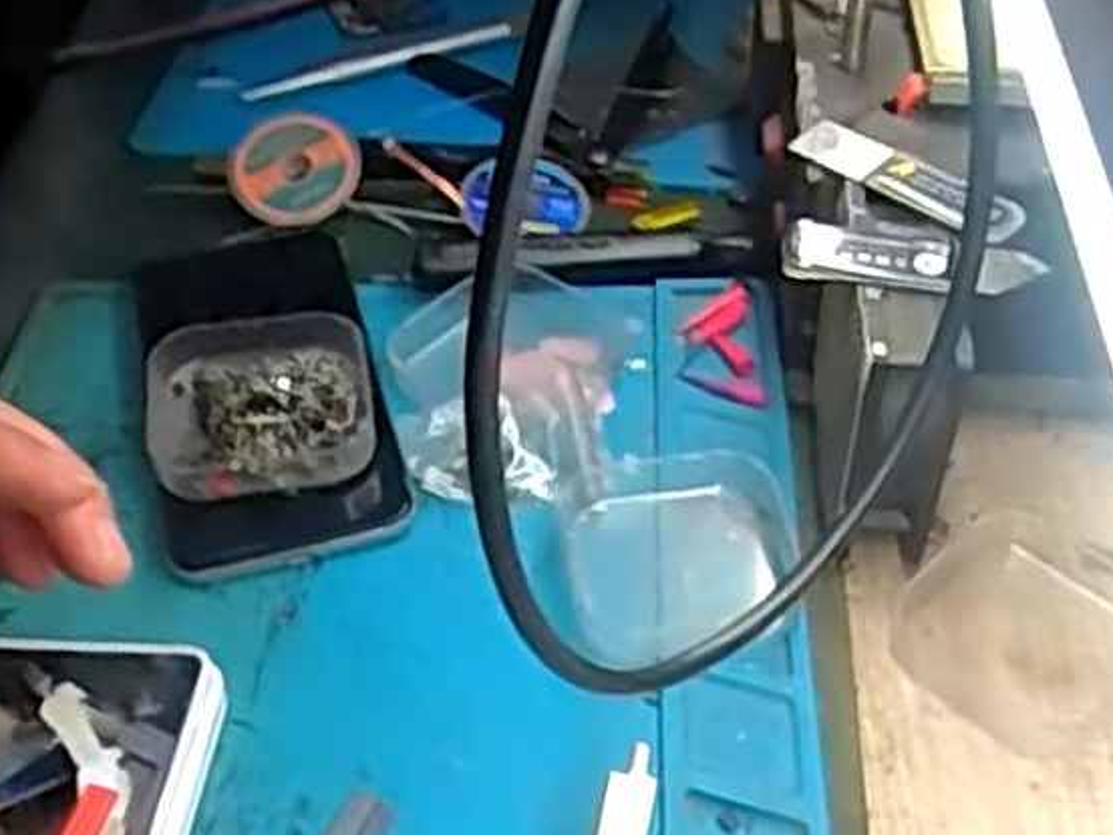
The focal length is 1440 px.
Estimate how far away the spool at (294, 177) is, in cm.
52.7
